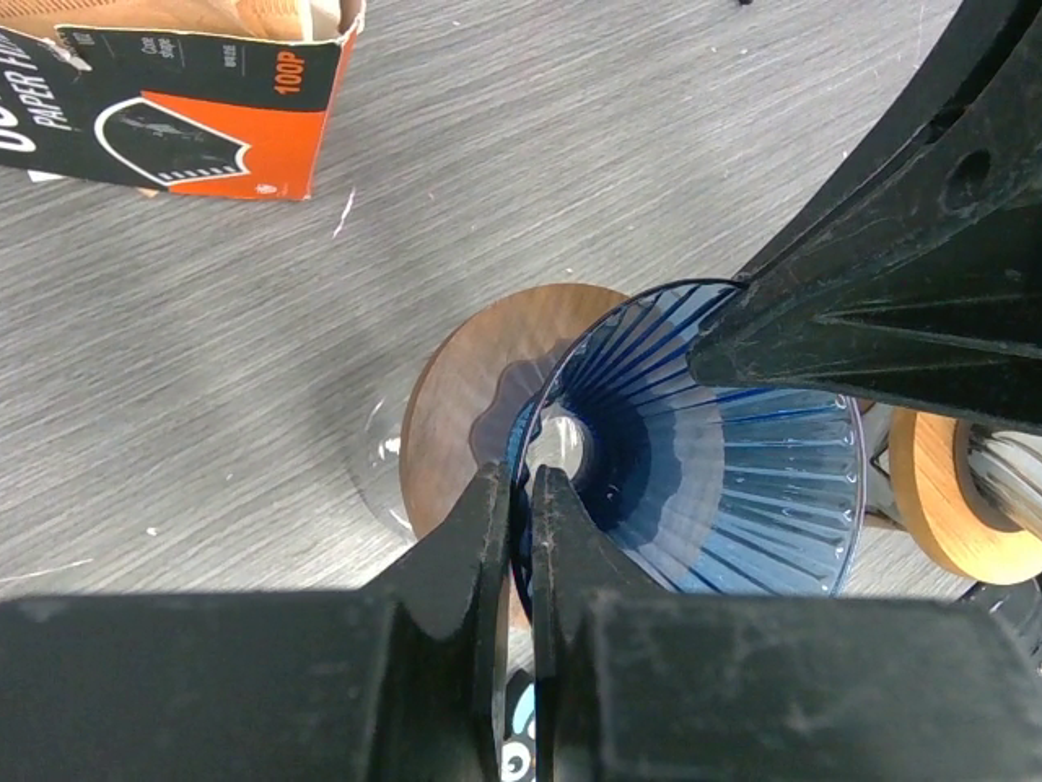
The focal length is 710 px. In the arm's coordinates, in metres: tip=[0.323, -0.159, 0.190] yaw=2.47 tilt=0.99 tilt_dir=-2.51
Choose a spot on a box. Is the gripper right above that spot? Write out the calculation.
Box: at (161, 109)
Where the gripper would land: (376, 459)
Offset right in the picture ≈ -0.082 m
Offset up in the picture ≈ 0.113 m
Picture right, in the arm's axes = (cos(yaw), sin(yaw)) = (cos(2.47), sin(2.47)) = (-0.783, 0.622)
Picture up, in the arm's axes = (-sin(yaw), cos(yaw)) = (-0.622, -0.783)
Move = offset right × picture right + offset up × picture up = -0.082 × (-0.783, 0.622) + 0.113 × (-0.622, -0.783) = (-0.006, -0.139) m
Target = tip + move = (0.323, -0.159) + (-0.006, -0.139) = (0.317, -0.298) m
Length of the move = √((-0.006)² + (-0.139)²) = 0.139 m
Lined up (within 0.02 m)? 0.139 ≥ 0.02, so no
